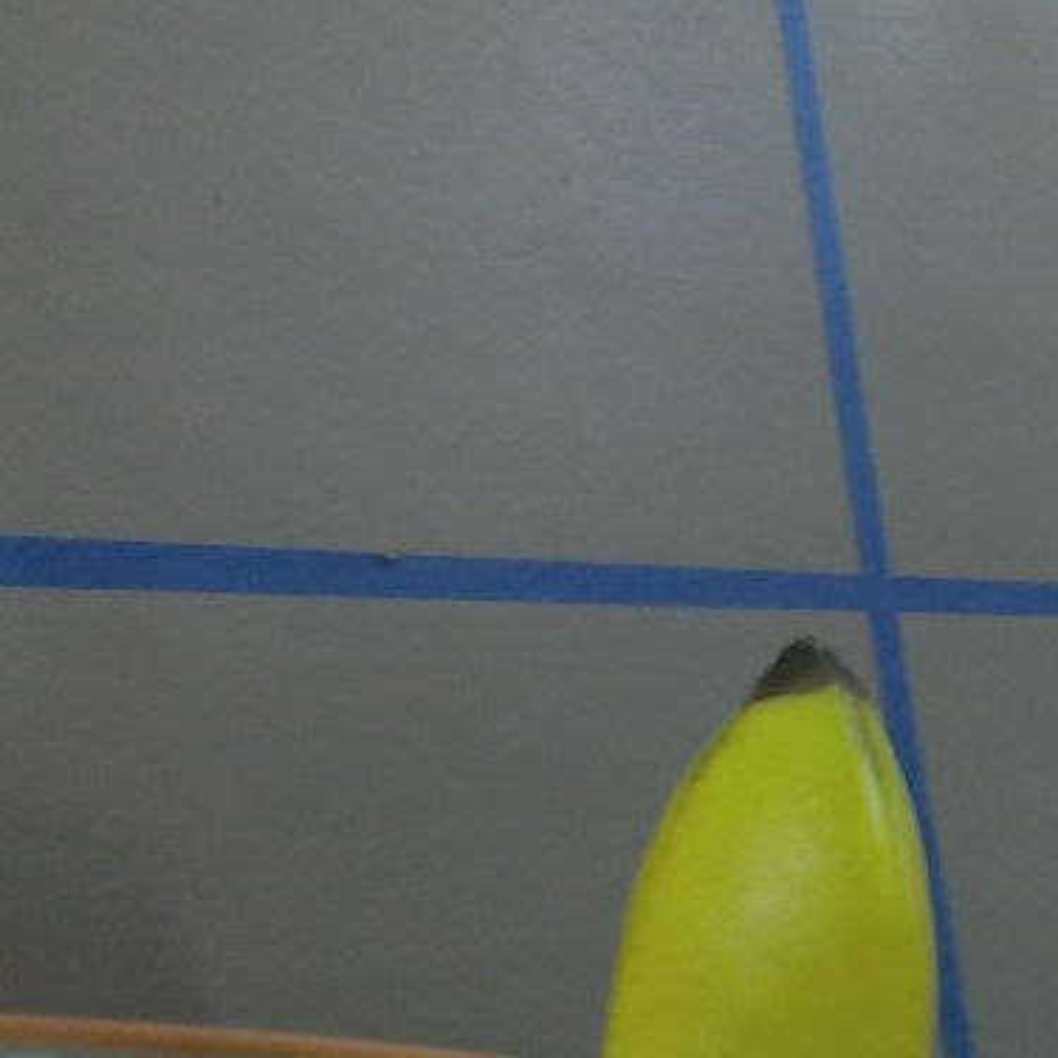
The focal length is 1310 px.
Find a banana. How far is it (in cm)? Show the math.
Pixel: (723, 1045)
Edge pixels: (615, 981), (934, 995)
Size in the image = sqrt((934 - 615)^2 + (995 - 981)^2) = 319 px
Real size: about 3.5 cm
Distance from the camera = focal length * real size / size in the image = 1310 * 3.5 / 319 = 14.4 cm
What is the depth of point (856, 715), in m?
0.15
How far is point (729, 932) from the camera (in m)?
0.14
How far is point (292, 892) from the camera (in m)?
0.27
